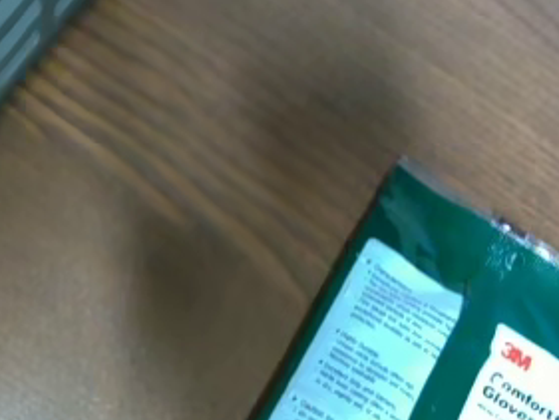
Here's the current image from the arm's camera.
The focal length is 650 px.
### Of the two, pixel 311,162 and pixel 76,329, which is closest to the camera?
pixel 76,329

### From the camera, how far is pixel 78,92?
around 29 cm

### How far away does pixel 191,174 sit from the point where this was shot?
around 29 cm

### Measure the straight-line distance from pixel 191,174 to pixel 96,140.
around 4 cm

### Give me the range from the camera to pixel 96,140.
around 28 cm

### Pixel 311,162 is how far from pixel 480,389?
around 12 cm

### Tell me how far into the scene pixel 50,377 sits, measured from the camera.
around 25 cm

